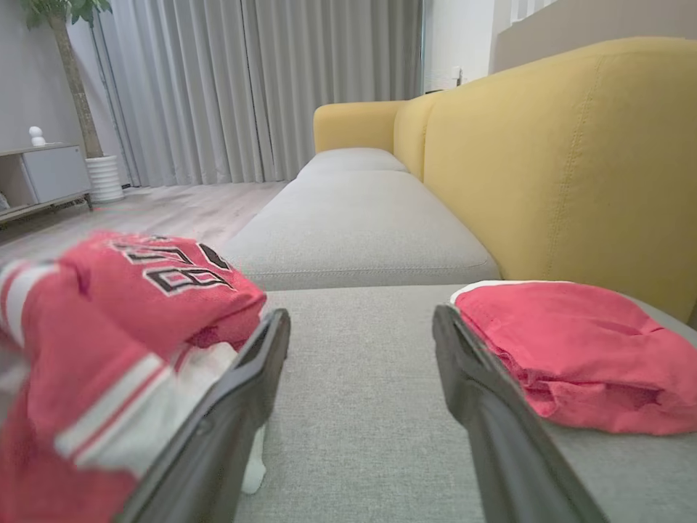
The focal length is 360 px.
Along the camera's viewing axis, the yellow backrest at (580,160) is 0.512 m out.
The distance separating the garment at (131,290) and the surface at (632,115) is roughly 0.619 m.
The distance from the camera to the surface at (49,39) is 2.823 m.
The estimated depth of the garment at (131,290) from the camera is 0.231 m.
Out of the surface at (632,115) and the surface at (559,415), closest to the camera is the surface at (559,415).
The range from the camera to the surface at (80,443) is 0.162 m.
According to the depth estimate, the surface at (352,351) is 0.312 m from the camera.
